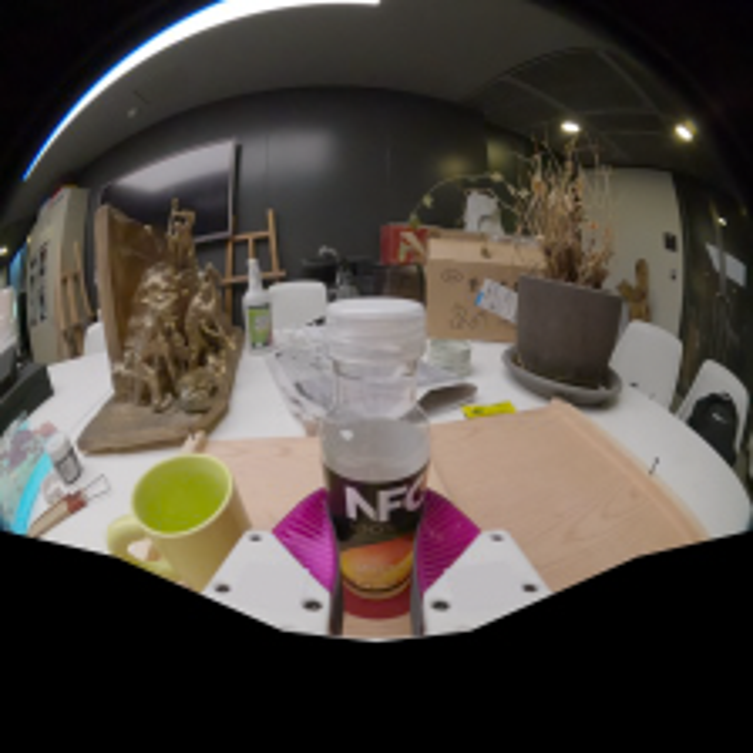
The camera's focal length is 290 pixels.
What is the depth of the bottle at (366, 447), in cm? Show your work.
True size ~ 4.0 cm
Opposite edges: (321, 447), (428, 447)
Size in pixels = 428 - 321 = 107 px
Depth = focal length * true size / size in pixels = 290 * 4.0 / 107 = 10.8 cm
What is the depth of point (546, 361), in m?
0.453
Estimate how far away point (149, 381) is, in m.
0.330
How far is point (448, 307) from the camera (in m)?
0.751
